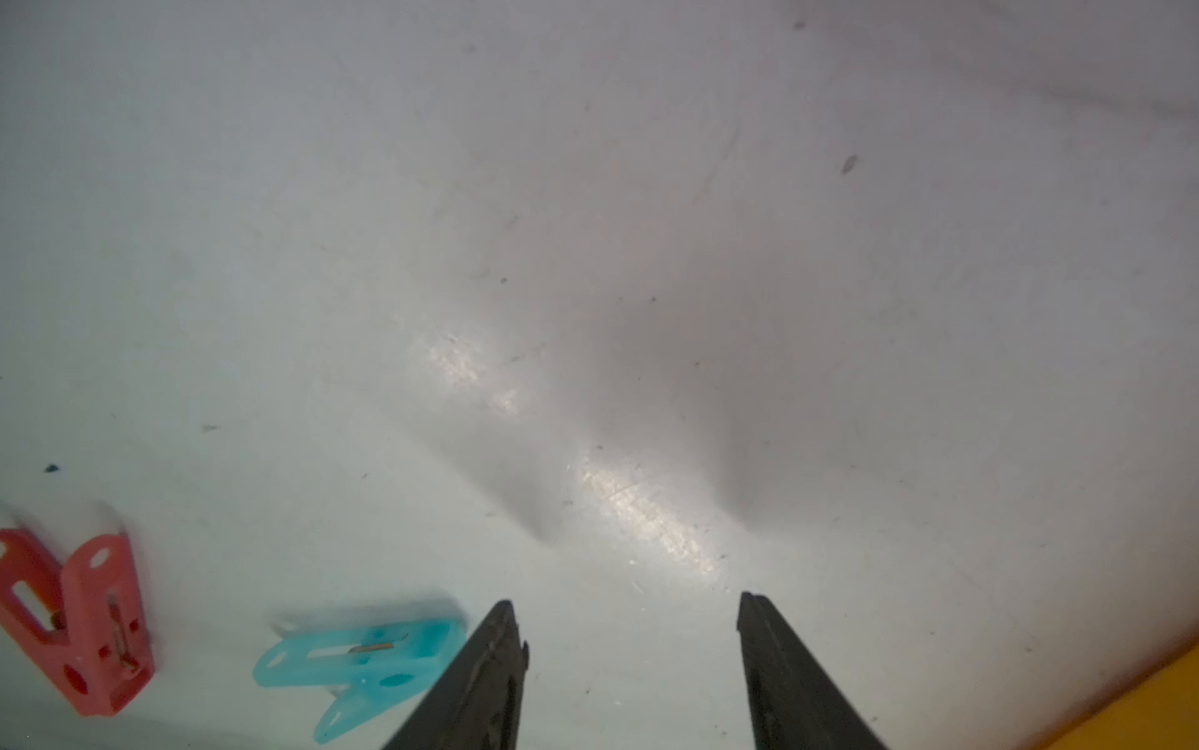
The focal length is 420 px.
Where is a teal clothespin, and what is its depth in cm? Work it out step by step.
Position in the image: (389, 660)
Opposite edges: (346, 629), (388, 708)
Size in pixels = √((388 − 346)² + (708 − 629)²) = 89 px
Physical size ≈ 2.5 cm
Depth = focal length × physical size ÷ size in pixels = 420 × 2.5 ÷ 89 = 11.8 cm
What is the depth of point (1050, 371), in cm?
9.2
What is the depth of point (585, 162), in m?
0.077
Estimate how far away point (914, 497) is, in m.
0.104
